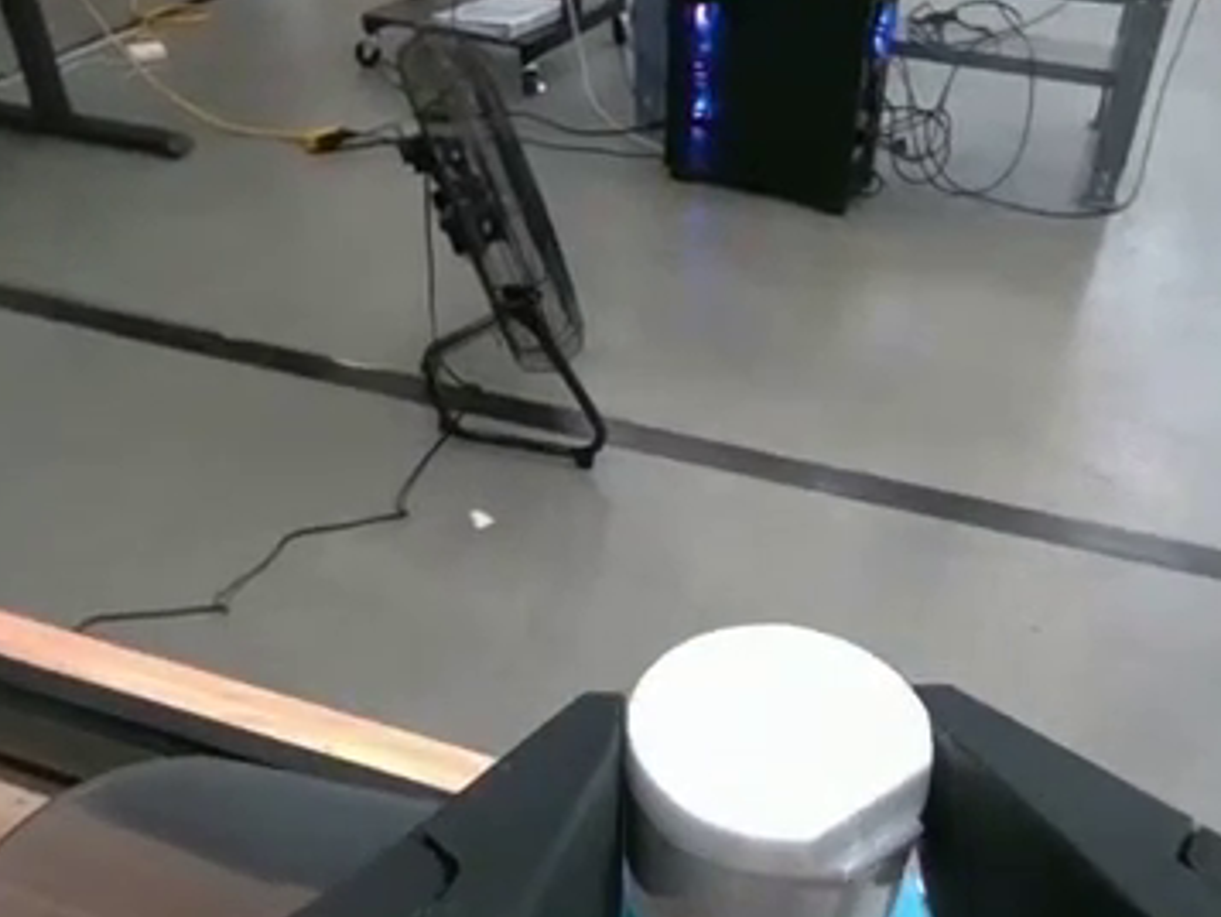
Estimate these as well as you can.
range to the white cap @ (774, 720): 10 cm.
